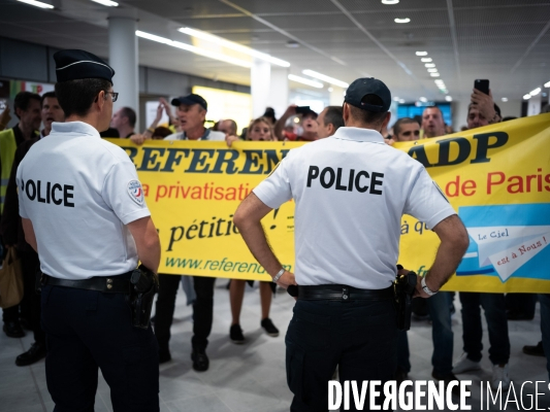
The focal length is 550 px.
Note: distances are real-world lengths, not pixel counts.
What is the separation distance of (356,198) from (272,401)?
83.1 inches

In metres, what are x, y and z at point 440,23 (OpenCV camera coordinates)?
(2.43, -2.70, 8.12)

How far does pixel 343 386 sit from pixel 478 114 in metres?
2.31

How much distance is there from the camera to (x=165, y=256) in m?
4.14

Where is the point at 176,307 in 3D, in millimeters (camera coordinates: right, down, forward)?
(-1052, 1091, 5973)

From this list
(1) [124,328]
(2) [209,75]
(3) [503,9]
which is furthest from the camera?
(2) [209,75]

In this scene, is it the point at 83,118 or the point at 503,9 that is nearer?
the point at 83,118

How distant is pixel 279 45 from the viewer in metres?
10.9

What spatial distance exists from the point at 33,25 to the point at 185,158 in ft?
21.7

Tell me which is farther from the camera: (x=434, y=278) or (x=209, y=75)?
(x=209, y=75)

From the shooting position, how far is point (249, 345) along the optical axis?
4732 mm

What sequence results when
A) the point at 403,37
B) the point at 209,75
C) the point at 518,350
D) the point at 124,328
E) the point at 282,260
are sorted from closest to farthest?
the point at 124,328
the point at 282,260
the point at 518,350
the point at 403,37
the point at 209,75

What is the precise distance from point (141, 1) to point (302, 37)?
11.2 feet

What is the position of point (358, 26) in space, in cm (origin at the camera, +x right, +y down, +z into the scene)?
(130, -279, 858)

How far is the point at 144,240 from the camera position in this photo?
85.3 inches

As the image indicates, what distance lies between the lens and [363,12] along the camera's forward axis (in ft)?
24.7

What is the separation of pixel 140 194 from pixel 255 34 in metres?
7.98

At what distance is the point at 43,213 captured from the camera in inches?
86.8

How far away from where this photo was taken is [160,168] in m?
4.29

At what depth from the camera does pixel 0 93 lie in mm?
10938

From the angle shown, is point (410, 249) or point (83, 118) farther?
point (410, 249)

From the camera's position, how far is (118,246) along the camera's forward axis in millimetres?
2180

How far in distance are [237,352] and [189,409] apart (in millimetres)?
1047
